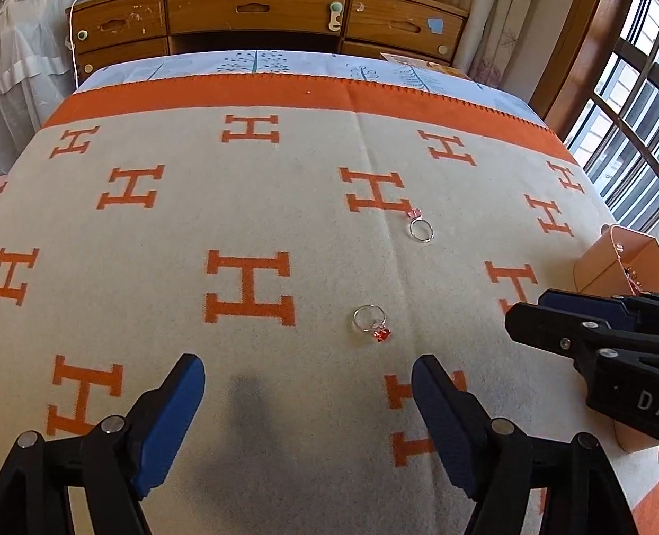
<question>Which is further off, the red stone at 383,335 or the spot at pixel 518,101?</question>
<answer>the spot at pixel 518,101</answer>
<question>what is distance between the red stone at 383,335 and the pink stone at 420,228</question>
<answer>0.083 meters</answer>
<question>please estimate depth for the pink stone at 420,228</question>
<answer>0.209 meters</answer>
